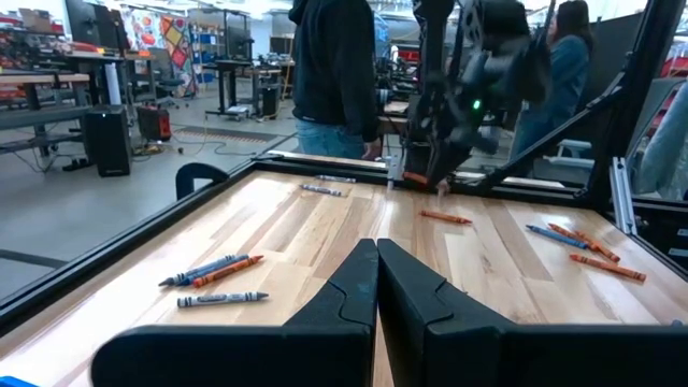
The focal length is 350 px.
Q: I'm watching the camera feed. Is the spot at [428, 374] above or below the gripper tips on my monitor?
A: The spot at [428, 374] appears below the gripper tips in the image.
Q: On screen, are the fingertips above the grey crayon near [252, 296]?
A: Yes.
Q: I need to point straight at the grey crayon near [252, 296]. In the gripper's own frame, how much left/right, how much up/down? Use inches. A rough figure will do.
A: Shift 4in left and 7in down.
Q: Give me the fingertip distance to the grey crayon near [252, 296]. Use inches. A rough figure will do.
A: It's 12in.
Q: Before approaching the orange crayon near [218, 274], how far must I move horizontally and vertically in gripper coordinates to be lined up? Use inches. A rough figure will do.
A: Move the gripper 6in left and 7in down.
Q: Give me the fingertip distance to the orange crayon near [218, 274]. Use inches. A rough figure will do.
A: It's 14in.
